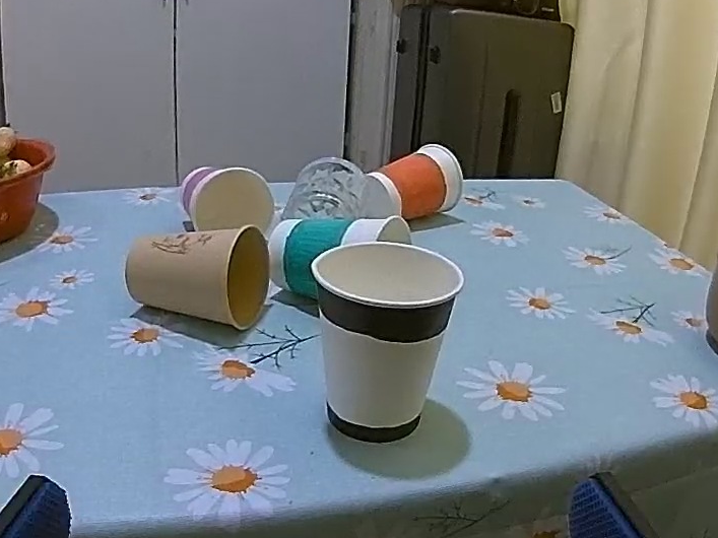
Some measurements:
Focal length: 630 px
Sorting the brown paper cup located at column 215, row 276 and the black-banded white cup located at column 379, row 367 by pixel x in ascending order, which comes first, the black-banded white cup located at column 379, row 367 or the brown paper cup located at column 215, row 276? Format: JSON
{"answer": "the brown paper cup"}
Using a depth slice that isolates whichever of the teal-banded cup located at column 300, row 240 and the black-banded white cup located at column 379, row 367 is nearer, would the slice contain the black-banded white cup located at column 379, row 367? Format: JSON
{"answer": "yes"}
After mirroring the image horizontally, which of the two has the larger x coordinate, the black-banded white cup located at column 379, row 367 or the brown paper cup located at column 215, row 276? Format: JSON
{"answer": "the brown paper cup"}
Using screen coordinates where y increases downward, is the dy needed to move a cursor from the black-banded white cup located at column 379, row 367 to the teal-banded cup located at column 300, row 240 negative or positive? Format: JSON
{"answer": "negative"}
